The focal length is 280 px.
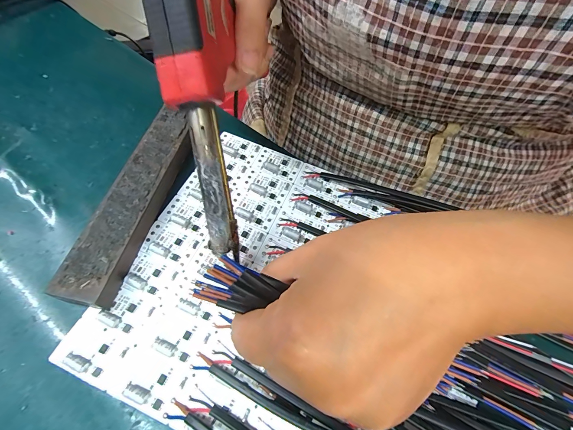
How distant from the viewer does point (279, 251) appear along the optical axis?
20.9cm

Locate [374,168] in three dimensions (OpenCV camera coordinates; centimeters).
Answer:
(7.8, -4.1, 25.2)

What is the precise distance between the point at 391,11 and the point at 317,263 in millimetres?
133

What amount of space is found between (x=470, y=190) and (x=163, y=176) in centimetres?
24.9

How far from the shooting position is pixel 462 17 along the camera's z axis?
12.8 cm

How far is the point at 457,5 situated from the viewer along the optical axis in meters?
0.126

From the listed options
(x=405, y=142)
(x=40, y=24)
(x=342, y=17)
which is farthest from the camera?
(x=40, y=24)

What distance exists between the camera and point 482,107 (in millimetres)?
172

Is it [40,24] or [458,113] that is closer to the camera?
[458,113]

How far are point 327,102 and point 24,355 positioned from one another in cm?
27.0

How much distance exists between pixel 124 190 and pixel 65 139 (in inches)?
3.85

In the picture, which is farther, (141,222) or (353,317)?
(141,222)

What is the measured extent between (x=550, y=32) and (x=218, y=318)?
8.70 inches

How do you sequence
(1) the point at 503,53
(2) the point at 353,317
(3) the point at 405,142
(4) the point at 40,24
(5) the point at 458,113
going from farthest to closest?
(4) the point at 40,24, (3) the point at 405,142, (5) the point at 458,113, (1) the point at 503,53, (2) the point at 353,317

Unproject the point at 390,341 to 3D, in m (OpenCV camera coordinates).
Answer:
(0.038, 0.047, 0.105)

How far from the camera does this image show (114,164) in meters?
0.237

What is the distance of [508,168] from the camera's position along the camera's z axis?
0.769 ft

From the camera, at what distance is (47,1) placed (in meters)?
0.340

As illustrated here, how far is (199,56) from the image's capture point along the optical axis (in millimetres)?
139

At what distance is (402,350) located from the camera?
106 millimetres

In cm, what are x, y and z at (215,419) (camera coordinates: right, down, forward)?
(-3.9, 11.2, 15.6)

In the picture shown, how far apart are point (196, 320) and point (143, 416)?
2.14 inches

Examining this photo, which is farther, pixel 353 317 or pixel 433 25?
pixel 433 25
